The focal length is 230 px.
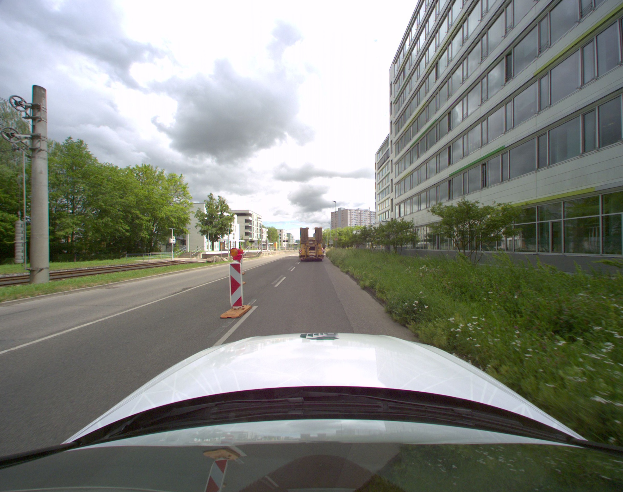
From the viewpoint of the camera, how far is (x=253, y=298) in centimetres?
699

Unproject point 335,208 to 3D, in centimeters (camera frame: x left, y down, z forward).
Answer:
(-302, -547, 3550)

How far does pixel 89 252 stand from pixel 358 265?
136 ft

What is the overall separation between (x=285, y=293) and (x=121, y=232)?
3886 cm

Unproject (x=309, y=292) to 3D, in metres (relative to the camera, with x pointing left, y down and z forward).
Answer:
(0.20, 1.57, 7.80)

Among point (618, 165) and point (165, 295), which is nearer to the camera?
point (165, 295)

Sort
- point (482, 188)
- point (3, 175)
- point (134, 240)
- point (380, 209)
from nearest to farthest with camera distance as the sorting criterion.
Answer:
1. point (482, 188)
2. point (3, 175)
3. point (134, 240)
4. point (380, 209)

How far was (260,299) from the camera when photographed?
6687 mm

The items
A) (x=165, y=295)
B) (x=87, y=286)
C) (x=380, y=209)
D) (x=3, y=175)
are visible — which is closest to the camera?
(x=165, y=295)

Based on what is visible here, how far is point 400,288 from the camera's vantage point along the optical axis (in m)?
5.17

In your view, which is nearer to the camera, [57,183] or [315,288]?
[315,288]

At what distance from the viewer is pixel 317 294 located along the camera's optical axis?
741 centimetres

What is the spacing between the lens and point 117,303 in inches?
263

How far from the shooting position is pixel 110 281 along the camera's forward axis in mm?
10325

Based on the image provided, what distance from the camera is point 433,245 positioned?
2556 cm

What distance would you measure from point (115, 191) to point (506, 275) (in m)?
42.7

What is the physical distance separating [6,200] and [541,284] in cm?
4166

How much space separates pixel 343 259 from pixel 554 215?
41.3 feet

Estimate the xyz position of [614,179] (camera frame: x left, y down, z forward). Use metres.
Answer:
(-13.00, -2.82, 10.16)

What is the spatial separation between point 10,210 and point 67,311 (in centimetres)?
3311

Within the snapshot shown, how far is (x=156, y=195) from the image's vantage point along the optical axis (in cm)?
4373

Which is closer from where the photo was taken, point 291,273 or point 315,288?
point 315,288

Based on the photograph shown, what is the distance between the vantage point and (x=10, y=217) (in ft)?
79.3
